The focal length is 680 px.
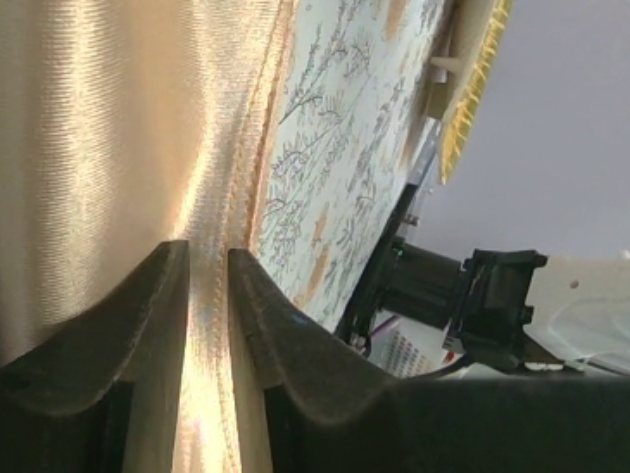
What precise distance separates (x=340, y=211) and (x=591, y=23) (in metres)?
0.46

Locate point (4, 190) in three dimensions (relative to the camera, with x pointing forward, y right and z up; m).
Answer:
(0.087, -0.042, 0.006)

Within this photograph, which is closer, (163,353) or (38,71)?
(38,71)

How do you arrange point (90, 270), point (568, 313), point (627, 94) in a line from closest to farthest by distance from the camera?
point (90, 270) < point (568, 313) < point (627, 94)

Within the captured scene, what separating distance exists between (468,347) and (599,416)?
0.55 m

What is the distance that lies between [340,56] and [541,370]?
1.281 ft

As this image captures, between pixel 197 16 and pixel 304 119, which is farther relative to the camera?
pixel 304 119

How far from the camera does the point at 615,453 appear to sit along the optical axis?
0.04 metres

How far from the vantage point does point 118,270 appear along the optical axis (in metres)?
0.12

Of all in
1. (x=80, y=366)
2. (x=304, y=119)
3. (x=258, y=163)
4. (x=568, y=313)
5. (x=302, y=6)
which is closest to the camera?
(x=80, y=366)

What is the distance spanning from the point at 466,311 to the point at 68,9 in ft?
1.71

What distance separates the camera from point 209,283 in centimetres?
15.6

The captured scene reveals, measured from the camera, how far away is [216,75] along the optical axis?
5.03 inches

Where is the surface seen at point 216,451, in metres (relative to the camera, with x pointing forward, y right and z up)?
(0.184, -0.027, -0.057)

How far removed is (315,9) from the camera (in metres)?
0.21

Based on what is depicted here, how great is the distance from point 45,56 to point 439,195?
81.7 centimetres

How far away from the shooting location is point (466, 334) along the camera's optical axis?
22.36 inches

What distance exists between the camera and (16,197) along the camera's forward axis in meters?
0.09

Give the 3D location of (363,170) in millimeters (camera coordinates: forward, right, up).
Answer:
(384, 26, 37)

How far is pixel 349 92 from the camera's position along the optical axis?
11.35 inches

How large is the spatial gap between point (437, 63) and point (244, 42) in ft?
1.30

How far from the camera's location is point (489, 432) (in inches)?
1.36

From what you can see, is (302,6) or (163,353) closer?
(163,353)
